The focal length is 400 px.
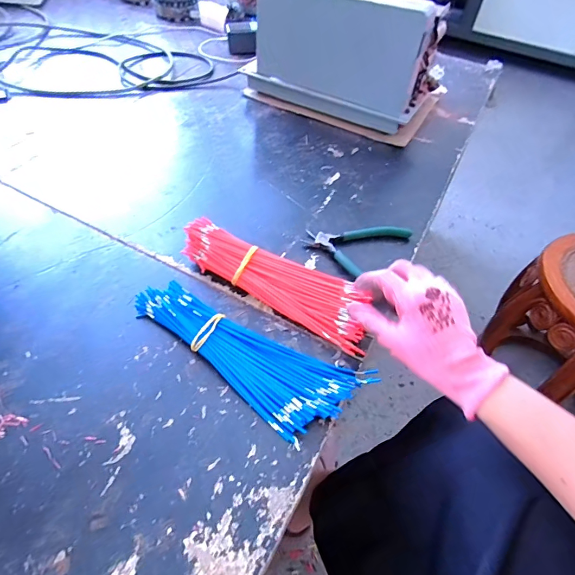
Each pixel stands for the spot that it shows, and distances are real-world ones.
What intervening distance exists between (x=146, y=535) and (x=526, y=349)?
3.575 feet

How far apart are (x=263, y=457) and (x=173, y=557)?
0.341 ft

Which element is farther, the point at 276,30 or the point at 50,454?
the point at 276,30

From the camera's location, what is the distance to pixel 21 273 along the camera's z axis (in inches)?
19.53

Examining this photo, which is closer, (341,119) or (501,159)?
(341,119)

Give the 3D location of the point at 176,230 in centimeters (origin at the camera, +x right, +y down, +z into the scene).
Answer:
(-15.2, -7.7, 55.1)

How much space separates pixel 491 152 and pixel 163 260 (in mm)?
1598

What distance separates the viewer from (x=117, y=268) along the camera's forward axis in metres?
0.51

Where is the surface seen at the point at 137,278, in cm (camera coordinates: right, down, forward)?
(-18.5, -1.2, 49.9)

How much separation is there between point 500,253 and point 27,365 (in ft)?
4.57

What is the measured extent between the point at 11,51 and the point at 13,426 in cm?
84.6

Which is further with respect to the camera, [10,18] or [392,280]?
[10,18]

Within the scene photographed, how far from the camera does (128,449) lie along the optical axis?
0.37 meters

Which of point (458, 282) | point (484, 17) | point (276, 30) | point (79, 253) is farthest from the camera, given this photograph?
point (484, 17)

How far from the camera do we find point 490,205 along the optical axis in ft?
4.90

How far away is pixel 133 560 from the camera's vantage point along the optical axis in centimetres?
32.0

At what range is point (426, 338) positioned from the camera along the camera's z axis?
0.36m

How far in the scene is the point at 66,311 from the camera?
46.4 centimetres

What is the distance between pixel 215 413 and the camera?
1.310 ft

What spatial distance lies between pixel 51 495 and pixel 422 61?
0.80 meters

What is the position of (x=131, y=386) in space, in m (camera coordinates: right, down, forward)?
(-0.160, 0.101, 0.413)

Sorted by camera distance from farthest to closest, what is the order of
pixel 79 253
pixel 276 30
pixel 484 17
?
pixel 484 17 → pixel 276 30 → pixel 79 253

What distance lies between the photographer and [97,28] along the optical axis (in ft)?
3.29
